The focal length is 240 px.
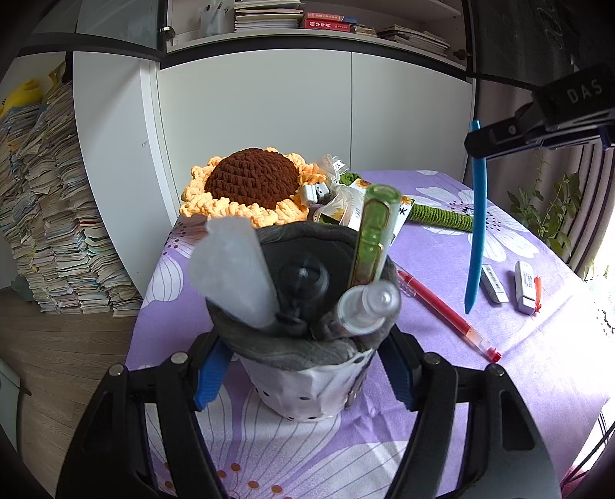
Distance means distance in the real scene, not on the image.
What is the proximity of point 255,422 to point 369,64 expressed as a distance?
771 mm

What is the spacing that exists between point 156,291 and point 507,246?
0.459 metres

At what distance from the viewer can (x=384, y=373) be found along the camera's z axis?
0.142m

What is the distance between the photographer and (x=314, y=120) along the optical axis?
0.574 meters

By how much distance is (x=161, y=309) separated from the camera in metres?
0.187

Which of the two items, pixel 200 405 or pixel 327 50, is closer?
pixel 200 405

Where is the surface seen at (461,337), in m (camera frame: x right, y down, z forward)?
(0.127, 0.073, 0.156)

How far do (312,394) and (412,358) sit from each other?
0.140ft

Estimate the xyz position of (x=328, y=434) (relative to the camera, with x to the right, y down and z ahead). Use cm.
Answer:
(1.2, 11.0, 10.9)

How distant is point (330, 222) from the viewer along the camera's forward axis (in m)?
0.257

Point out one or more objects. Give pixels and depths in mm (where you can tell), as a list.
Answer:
- green highlighter [373,238]: 62 mm
- grey fabric pen holder [308,399]: 88 mm
- clear-capped pen [369,303]
- red pen [446,315]: 172 mm

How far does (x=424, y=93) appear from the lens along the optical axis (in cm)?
57.2

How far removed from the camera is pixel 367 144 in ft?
2.141

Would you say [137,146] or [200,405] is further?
[137,146]

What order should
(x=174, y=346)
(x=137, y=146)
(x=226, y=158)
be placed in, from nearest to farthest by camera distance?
(x=174, y=346), (x=226, y=158), (x=137, y=146)

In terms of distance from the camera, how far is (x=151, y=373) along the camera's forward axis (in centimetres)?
6.7

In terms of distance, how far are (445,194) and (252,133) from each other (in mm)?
489

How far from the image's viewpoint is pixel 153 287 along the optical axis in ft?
0.683
